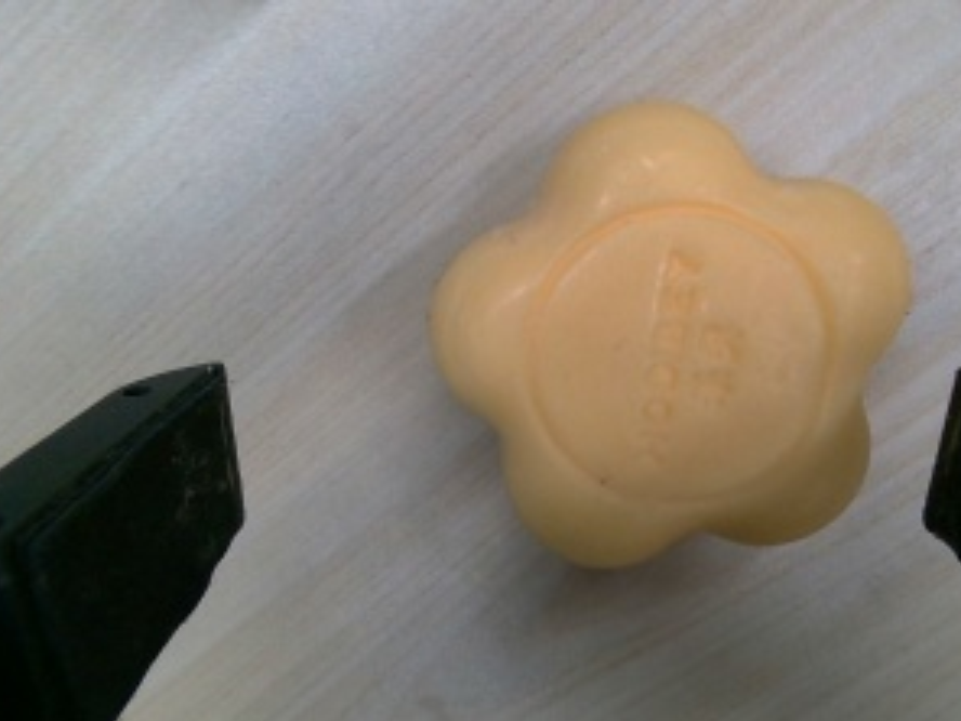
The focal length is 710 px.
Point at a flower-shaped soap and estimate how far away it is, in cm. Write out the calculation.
Position in the image: (667, 319)
Endpoints: (467, 250), (866, 454)
Size in pixels = √((866 − 467)² + (454 − 250)²) = 448 px
Physical size ≈ 6.0 cm
Distance from the camera = focal length × physical size / size in pixels = 710 × 6.0 / 448 = 9.5 cm
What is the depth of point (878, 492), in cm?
13.0
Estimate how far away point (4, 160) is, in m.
0.125
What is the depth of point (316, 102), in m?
0.120
